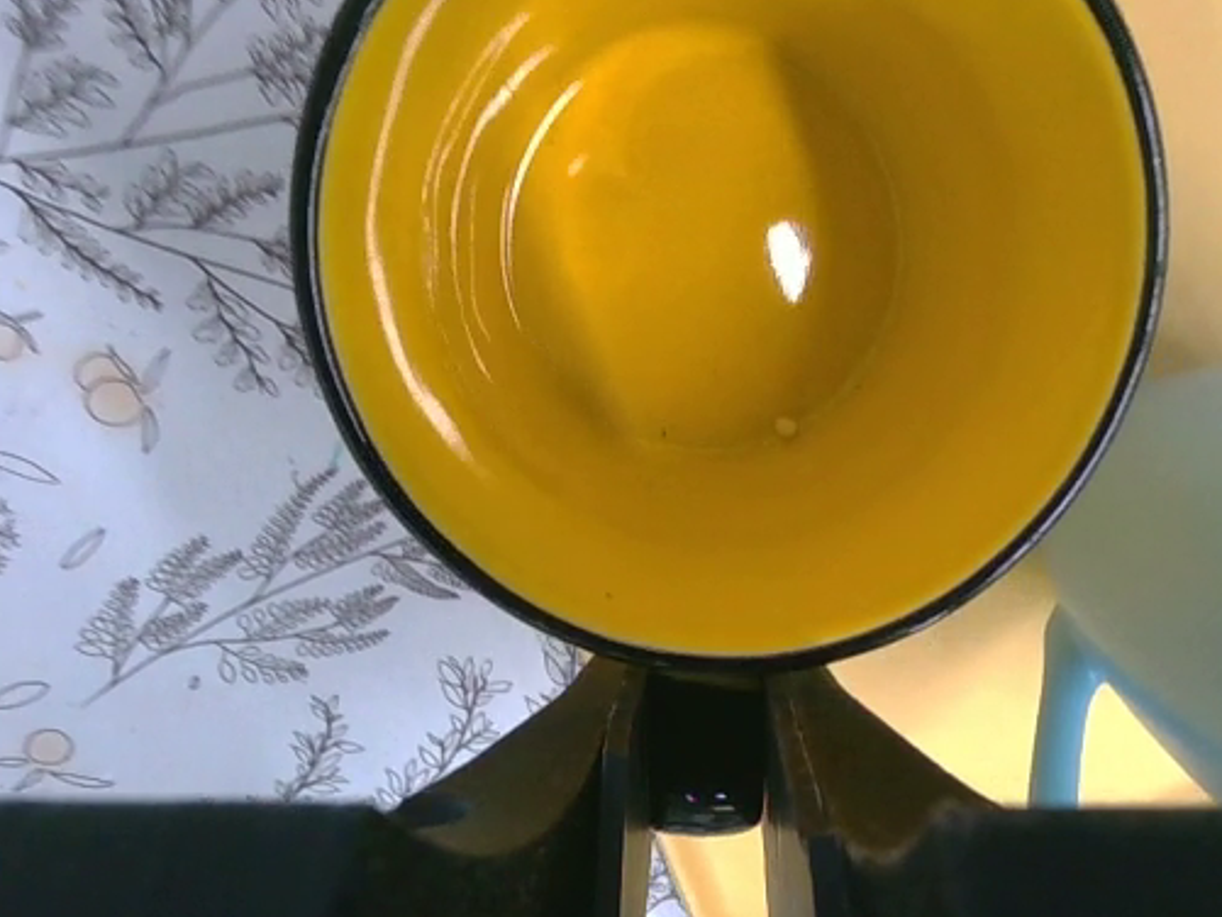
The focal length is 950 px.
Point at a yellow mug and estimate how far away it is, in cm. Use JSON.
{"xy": [728, 242], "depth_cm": 14.3}
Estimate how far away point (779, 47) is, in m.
0.129
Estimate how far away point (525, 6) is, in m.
0.107
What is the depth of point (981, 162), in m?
0.120
